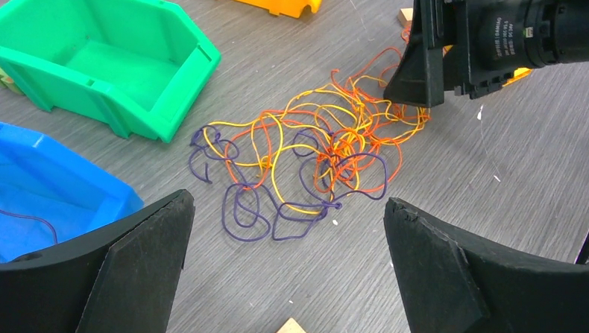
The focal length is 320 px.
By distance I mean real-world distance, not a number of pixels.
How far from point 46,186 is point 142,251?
0.705 feet

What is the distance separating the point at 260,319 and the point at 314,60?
0.30 metres

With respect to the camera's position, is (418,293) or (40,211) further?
(40,211)

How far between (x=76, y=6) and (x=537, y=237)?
20.85 inches

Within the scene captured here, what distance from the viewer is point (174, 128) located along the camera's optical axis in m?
0.30

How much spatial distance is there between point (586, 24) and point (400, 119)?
7.01 inches

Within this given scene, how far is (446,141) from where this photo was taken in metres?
0.36

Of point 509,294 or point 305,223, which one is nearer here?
point 509,294

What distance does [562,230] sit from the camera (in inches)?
12.49

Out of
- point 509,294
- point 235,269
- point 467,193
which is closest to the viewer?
point 509,294

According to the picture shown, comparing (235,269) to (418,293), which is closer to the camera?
(418,293)

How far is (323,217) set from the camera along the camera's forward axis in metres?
0.29

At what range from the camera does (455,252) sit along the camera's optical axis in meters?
0.09

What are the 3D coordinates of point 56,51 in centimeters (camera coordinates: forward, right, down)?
(34.4, -25.7, -12.4)

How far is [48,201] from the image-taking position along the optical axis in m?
0.28

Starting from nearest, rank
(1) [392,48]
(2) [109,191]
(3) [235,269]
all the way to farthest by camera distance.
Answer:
(2) [109,191] → (3) [235,269] → (1) [392,48]

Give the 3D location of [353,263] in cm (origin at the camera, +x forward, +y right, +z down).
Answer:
(28.4, 5.2, 8.6)

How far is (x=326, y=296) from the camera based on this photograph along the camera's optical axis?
0.27 m

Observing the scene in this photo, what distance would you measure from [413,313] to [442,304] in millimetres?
25

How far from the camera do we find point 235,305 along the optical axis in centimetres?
26.0

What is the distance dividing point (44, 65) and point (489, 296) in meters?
0.33

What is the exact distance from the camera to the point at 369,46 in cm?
42.5

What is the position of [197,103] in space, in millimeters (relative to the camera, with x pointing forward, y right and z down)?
(355, -106, -69)
